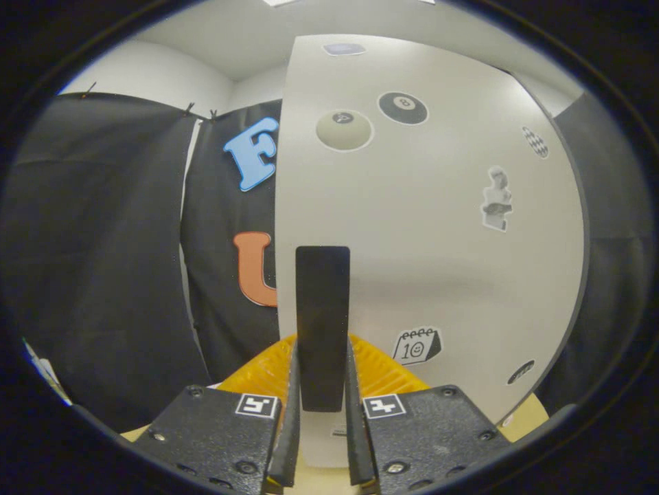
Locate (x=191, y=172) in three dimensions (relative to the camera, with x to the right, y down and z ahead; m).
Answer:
(-0.725, -0.461, 0.936)

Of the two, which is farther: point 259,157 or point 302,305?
point 259,157

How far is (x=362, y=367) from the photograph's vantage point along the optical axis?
10.3 cm

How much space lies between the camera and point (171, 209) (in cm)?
82.9

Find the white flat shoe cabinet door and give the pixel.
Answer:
(423, 227)

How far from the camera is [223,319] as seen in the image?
91.0cm

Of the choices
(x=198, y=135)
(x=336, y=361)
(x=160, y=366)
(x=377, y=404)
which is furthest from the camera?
(x=198, y=135)

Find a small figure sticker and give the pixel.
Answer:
[497,199]

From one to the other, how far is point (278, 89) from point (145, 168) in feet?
3.88

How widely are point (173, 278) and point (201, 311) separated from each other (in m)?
0.24

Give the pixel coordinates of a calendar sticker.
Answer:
(417, 345)

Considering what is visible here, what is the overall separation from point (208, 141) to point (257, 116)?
321 mm

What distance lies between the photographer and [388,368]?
99 mm

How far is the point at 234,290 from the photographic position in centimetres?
90.4

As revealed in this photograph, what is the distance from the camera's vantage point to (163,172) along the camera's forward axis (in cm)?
76.0

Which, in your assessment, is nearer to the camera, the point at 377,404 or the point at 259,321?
the point at 377,404

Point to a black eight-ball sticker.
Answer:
(403,108)

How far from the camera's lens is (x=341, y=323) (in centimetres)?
12.8

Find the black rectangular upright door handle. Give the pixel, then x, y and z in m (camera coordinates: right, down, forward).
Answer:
(322, 309), at (-0.004, 0.043, 0.128)

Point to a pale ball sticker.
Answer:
(344, 129)

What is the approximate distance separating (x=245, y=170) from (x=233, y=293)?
25.66 inches

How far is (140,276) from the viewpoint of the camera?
656mm

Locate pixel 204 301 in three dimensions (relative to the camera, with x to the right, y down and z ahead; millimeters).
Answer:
(-607, 302, 928)
